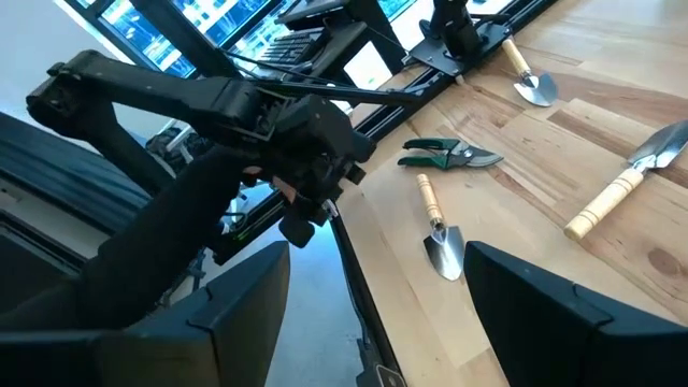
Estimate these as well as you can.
How much more forward travel do the fingers need to be level with the wooden-handled trowel at (443, 243), in inches? No need to be exact.
The gripper's remaining advance to be level with the wooden-handled trowel at (443, 243) is 11 inches.
In the left-right direction, how far is the wooden-handled trowel at (443, 243) from the fingers, in inches? No need to be exact.
The sideways correction needed to align the end effector with the wooden-handled trowel at (443, 243) is 4 inches right.
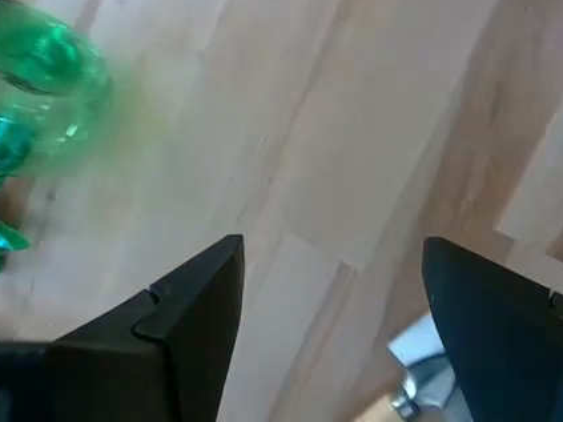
How much more forward travel do the fingers need to be level with the green bottle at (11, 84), in inches? No need to be exact.
The gripper's remaining advance to be level with the green bottle is 4 inches.
In the left-right direction, how far is the green bottle from the fingers, in inches? No need to be exact.
The sideways correction needed to align the end effector with the green bottle is 6 inches left.
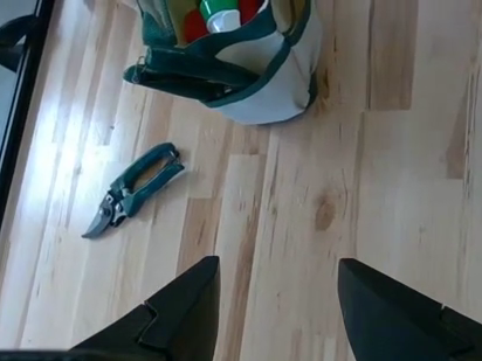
How much more forward travel do the fingers need to be level with the bag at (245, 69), in inches? No need to be exact.
The gripper's remaining advance to be level with the bag is 8 inches.
